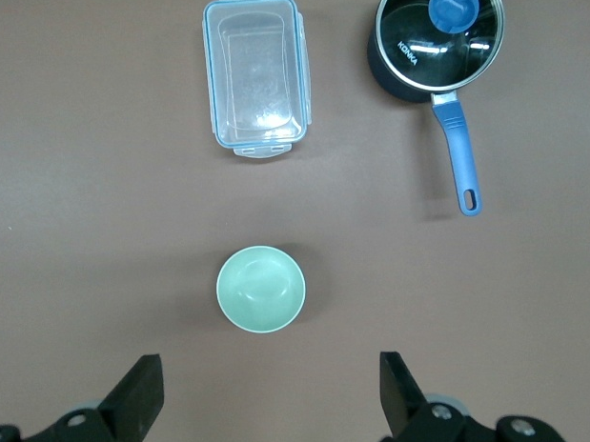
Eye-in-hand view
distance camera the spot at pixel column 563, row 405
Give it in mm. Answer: 609 mm
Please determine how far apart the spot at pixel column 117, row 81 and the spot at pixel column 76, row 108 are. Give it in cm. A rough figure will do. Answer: 8 cm
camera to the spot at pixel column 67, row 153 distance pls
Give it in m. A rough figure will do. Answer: 0.59 m
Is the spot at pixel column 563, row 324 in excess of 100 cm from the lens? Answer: no
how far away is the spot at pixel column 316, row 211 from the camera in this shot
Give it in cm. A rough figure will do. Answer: 60 cm
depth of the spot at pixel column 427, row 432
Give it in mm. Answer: 94 mm
